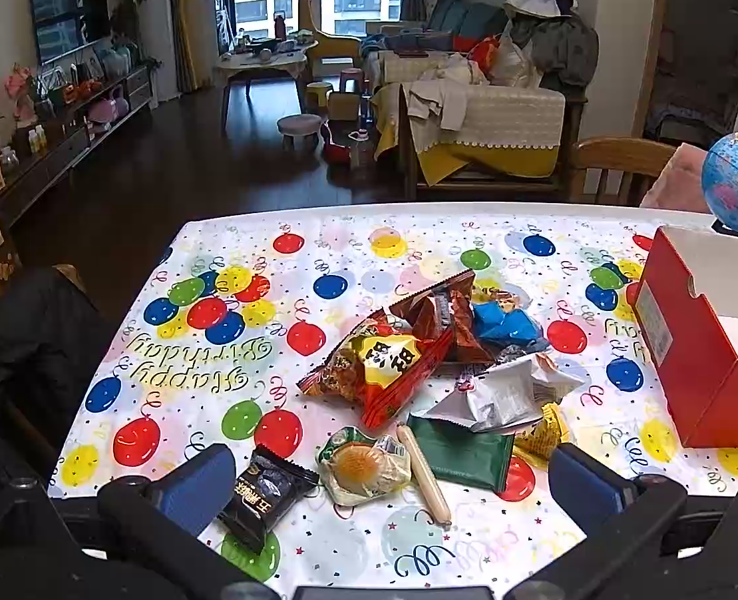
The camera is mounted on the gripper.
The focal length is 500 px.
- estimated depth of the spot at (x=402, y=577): 28.8 cm
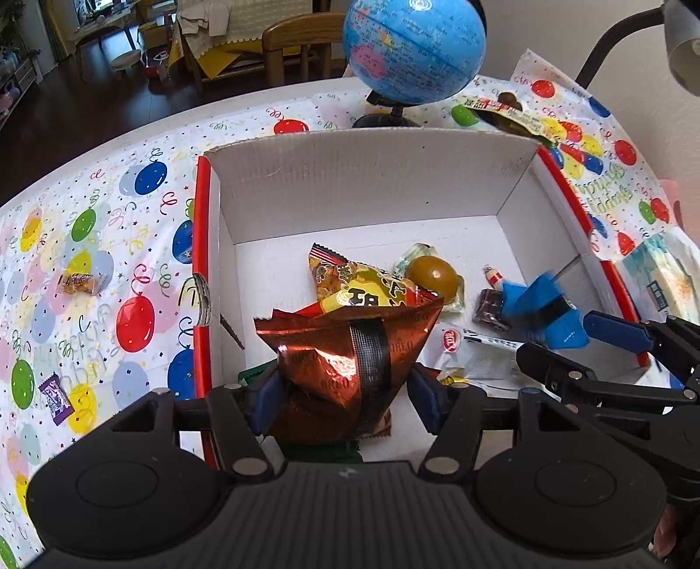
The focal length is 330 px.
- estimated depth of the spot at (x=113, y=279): 25.1 cm
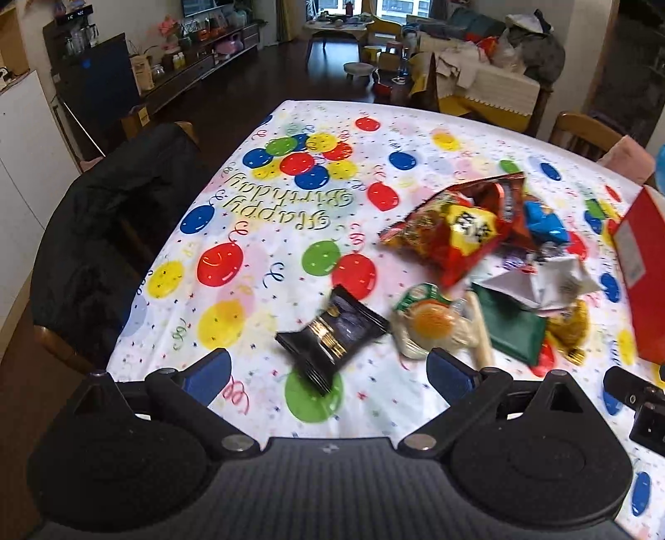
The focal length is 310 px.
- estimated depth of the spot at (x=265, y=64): 276.3 cm
